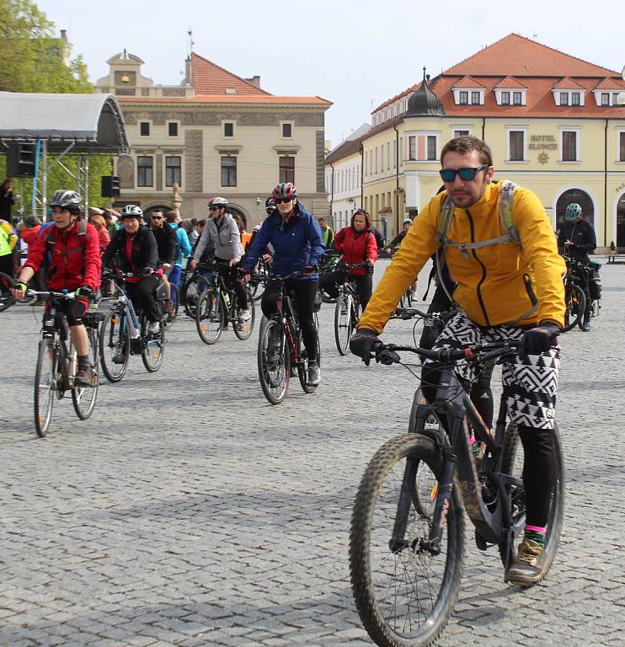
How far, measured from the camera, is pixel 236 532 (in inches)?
222

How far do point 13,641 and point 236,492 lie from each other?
2.53m

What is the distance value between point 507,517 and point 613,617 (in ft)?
1.79

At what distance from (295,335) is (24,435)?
304cm

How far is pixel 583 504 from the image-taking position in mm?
6221

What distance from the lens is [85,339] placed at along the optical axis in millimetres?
9370

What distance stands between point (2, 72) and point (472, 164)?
3796 centimetres

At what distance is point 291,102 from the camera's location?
78.4 m

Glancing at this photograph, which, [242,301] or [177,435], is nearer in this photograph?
[177,435]

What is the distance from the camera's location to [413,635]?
3933 mm

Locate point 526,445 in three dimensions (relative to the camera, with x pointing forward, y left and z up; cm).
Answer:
(468, -85, -48)

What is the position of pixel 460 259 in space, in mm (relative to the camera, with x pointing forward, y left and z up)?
(4691, -584, 251)

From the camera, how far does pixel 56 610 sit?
4486 mm

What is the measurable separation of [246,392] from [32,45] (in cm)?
3394

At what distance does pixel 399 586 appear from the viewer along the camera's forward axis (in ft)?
12.9

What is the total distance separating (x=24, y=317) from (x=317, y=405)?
40.6ft

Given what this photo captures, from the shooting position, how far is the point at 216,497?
6.47m

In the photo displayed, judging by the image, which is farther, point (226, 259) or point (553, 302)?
point (226, 259)

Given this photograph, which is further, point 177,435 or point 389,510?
point 177,435

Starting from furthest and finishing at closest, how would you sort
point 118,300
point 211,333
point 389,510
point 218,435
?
1. point 211,333
2. point 118,300
3. point 218,435
4. point 389,510

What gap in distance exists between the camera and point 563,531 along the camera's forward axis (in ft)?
18.5

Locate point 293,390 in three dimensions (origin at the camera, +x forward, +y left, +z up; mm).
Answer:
(11482, 183, -648)

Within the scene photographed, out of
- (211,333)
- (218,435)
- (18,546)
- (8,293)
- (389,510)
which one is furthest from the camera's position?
(8,293)
